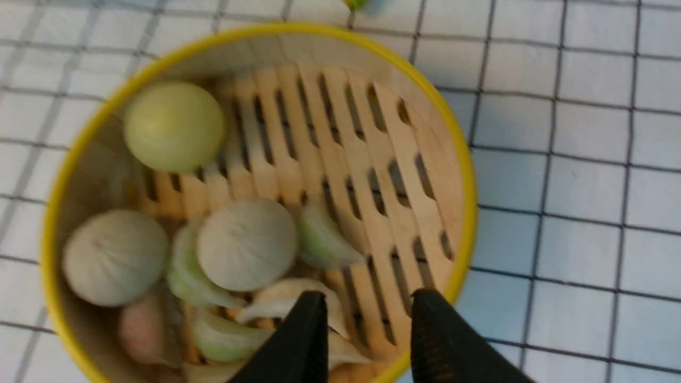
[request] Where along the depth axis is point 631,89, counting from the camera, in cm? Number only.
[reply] 31.0
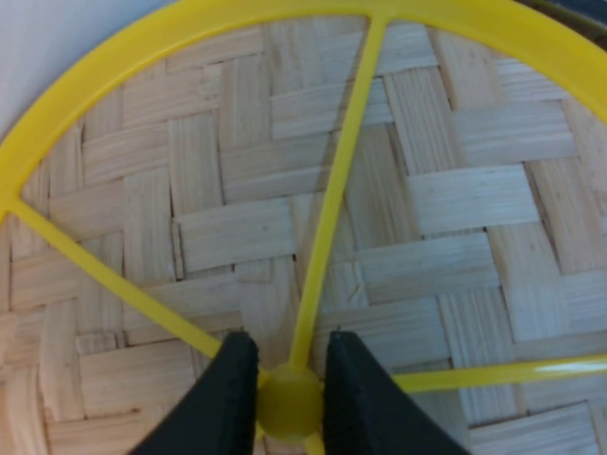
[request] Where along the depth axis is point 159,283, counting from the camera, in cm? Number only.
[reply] 14.1
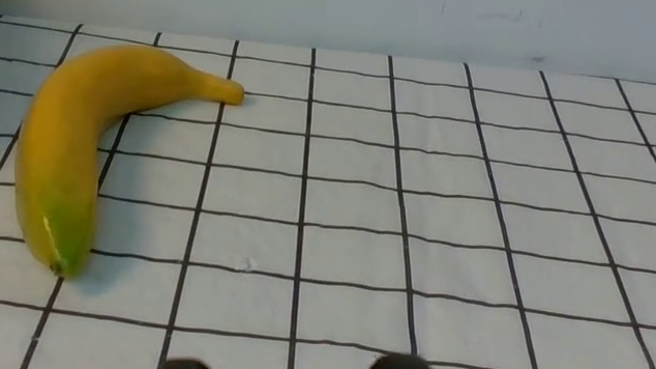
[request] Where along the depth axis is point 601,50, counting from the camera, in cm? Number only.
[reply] 59.5
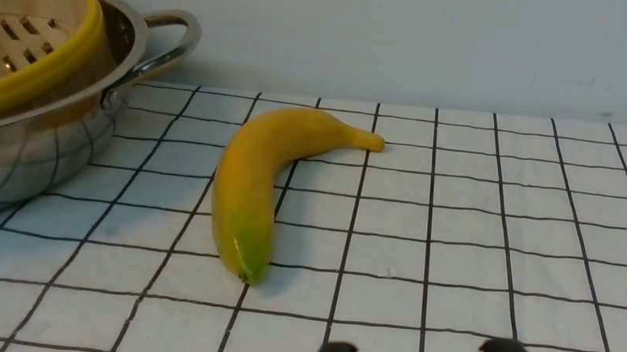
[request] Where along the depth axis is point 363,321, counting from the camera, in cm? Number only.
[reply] 36.4
